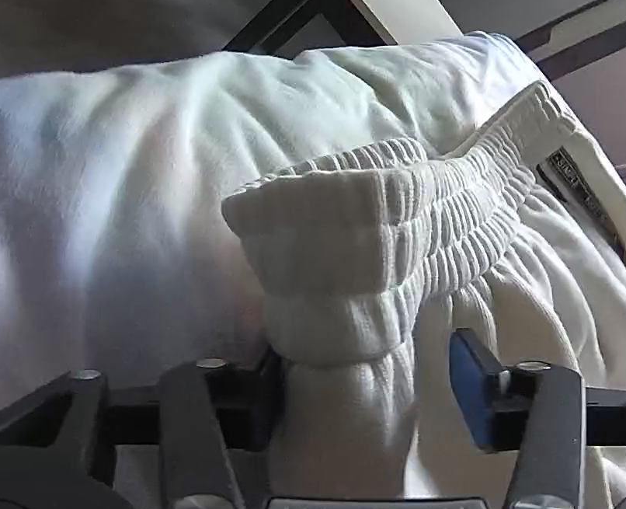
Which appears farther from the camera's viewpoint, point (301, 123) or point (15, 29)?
point (15, 29)

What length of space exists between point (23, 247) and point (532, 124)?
308 millimetres

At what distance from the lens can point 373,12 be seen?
95.0cm

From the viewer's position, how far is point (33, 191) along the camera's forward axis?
16.9 centimetres

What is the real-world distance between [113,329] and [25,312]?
0.087 ft

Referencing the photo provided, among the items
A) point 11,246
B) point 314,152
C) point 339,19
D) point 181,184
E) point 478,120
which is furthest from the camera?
point 339,19

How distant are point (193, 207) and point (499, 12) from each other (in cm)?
169.8

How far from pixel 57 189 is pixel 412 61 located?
1.021 ft

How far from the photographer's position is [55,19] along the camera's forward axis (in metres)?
1.027

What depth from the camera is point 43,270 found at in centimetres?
15.8

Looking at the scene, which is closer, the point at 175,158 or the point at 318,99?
the point at 175,158

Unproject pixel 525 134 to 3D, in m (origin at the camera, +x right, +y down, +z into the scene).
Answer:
(0.134, -0.075, 0.345)

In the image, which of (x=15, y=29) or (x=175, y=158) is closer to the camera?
(x=175, y=158)

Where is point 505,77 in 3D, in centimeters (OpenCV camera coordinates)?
(16.6, -15.3, 47.0)

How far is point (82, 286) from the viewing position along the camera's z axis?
0.163 meters

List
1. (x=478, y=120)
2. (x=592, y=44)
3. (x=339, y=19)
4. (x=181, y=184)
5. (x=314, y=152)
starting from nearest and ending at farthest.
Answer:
1. (x=181, y=184)
2. (x=314, y=152)
3. (x=478, y=120)
4. (x=592, y=44)
5. (x=339, y=19)

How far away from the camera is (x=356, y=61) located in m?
0.388

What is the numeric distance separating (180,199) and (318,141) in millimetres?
100

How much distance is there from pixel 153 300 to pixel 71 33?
1.074 meters

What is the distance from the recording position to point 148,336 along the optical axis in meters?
0.167

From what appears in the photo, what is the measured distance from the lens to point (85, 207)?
0.177 m

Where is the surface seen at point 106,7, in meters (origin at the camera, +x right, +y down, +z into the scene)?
(-0.462, -0.522, 1.131)

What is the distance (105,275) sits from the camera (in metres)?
0.169
